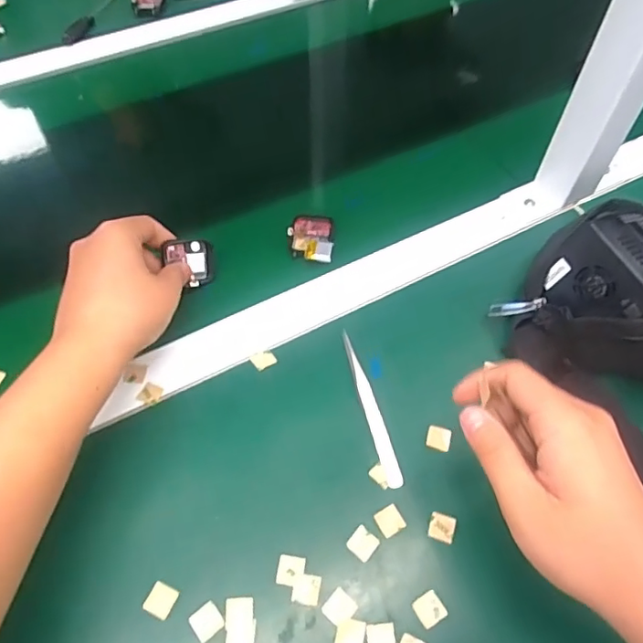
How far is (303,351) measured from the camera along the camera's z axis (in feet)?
1.333

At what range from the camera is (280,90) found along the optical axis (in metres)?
1.067

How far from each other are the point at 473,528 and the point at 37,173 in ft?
3.299

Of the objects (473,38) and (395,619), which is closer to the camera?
(395,619)

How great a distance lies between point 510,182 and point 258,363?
0.452m

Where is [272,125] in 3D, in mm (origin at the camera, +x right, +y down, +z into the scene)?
(-100, -400, 1105)

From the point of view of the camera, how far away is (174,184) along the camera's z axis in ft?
3.730

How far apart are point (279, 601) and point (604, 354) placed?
0.905ft

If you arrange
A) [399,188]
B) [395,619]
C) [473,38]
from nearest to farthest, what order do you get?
[395,619] < [399,188] < [473,38]

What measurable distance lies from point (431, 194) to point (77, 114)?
0.711m

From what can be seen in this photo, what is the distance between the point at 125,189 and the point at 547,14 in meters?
0.910

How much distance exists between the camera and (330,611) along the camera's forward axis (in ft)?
1.033

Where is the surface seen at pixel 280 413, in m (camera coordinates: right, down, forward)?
(-0.029, 0.065, 0.382)

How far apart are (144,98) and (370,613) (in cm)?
101.3

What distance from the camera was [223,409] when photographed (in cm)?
38.4

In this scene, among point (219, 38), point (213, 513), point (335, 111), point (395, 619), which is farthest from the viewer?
point (219, 38)

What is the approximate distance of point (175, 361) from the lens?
0.400 meters

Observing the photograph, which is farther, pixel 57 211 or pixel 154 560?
pixel 57 211

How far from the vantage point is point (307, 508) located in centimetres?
34.7

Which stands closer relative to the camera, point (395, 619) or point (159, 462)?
point (395, 619)

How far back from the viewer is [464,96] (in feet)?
4.202

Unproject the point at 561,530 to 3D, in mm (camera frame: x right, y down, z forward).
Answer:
(112, 98, 253)

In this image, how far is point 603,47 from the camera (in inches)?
15.65
